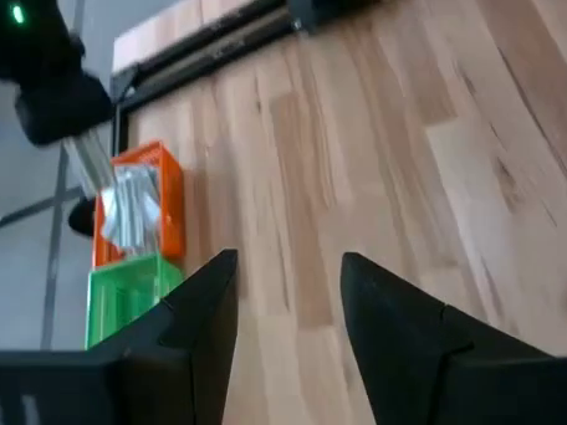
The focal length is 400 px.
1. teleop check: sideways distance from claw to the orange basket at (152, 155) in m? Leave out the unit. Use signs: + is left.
0.151
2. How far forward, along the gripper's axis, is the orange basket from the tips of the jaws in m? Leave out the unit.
0.411
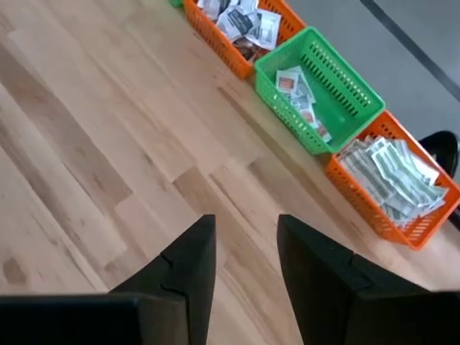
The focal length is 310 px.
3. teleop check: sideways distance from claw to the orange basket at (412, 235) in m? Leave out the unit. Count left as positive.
-0.226
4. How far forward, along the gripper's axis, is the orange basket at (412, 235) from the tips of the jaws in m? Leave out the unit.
0.236
